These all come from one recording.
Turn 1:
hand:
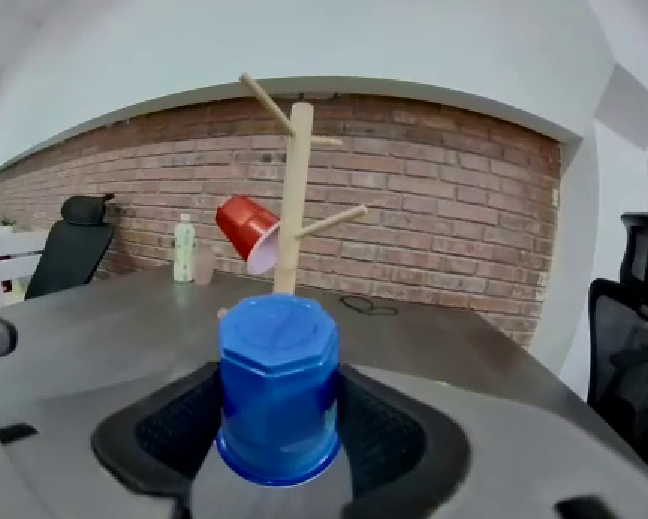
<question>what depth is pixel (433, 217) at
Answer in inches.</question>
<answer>~29.2 inches.</answer>
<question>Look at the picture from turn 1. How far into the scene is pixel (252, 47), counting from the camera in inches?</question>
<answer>~21.9 inches.</answer>
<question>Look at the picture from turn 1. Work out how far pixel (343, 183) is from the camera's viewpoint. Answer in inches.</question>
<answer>~29.3 inches.</answer>
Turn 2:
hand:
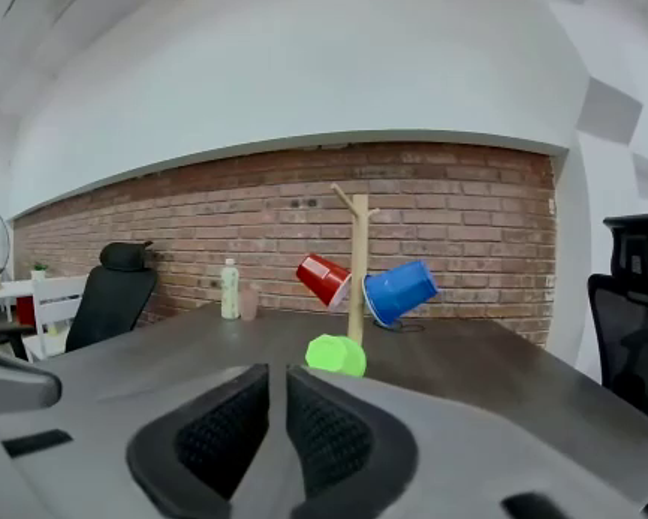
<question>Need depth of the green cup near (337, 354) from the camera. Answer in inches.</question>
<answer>~9.9 inches.</answer>
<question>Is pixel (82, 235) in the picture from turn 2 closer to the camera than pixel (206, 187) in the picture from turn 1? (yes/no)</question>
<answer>No.</answer>
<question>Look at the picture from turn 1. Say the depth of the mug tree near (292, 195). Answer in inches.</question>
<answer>~8.0 inches.</answer>
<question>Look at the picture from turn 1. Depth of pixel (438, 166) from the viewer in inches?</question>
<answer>~28.2 inches.</answer>
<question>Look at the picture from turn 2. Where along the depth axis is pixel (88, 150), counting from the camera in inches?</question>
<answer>~35.8 inches.</answer>
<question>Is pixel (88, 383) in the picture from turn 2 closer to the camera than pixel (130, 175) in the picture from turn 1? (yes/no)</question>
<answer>Yes.</answer>
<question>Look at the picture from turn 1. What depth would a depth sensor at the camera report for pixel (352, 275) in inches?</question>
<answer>~30.9 inches.</answer>
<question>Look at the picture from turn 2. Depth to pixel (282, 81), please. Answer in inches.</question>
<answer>~29.5 inches.</answer>
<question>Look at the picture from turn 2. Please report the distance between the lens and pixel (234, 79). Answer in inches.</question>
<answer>~30.3 inches.</answer>
